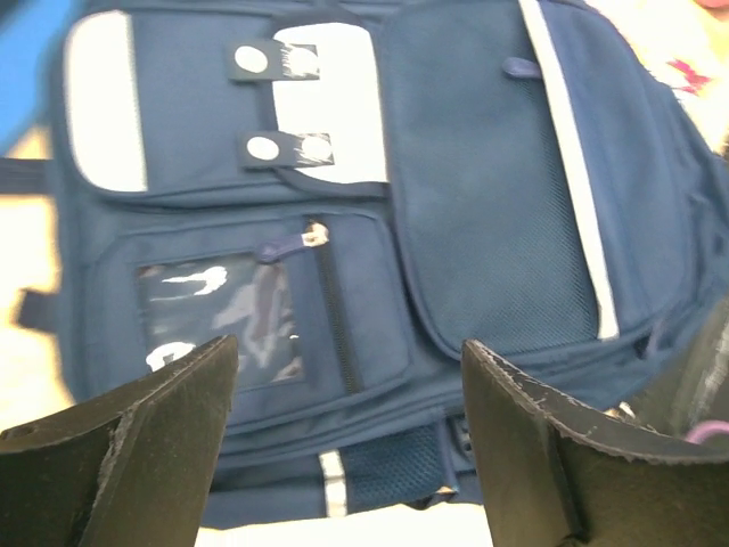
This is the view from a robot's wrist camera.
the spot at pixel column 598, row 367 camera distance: 28 centimeters
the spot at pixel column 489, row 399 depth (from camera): 11 centimeters
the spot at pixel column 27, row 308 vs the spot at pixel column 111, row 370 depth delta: 5 centimeters
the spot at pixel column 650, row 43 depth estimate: 42 centimeters
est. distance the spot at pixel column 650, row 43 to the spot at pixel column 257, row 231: 41 centimeters
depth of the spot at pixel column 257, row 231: 27 centimeters
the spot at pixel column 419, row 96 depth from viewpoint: 28 centimeters
